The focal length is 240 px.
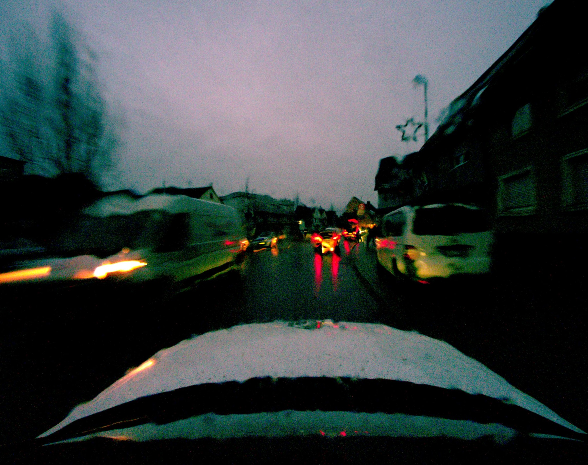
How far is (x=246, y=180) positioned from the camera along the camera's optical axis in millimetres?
21480

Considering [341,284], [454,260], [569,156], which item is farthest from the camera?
[569,156]

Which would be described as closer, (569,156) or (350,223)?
(569,156)

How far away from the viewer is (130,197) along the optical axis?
5782 mm

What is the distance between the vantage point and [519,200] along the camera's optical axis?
31.0 feet

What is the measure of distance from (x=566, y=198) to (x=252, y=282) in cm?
1020

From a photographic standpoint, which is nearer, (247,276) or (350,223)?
(247,276)

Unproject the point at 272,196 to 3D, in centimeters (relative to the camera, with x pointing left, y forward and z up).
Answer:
(624, 7332, 1061)

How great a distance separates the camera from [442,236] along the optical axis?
4.75 meters

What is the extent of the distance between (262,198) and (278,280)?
53.3 m

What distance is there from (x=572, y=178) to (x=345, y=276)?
7741mm

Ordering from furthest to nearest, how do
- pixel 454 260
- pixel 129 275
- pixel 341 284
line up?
1. pixel 341 284
2. pixel 454 260
3. pixel 129 275

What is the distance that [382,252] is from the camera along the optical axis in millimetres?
7399

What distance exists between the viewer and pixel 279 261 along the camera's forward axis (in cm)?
1217

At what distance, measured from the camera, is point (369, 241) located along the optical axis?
19.5 meters

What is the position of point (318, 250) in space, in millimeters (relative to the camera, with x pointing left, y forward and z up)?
(-1777, 17510, -1294)

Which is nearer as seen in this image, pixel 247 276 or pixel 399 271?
pixel 399 271

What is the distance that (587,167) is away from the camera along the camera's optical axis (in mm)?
6859

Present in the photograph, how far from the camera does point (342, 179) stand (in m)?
20.7

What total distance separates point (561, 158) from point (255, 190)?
18485 millimetres

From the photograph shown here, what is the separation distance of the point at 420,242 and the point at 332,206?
42.6 m

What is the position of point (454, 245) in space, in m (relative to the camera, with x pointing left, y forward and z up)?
(-3.18, 4.71, -0.26)

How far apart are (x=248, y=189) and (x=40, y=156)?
14.8 m
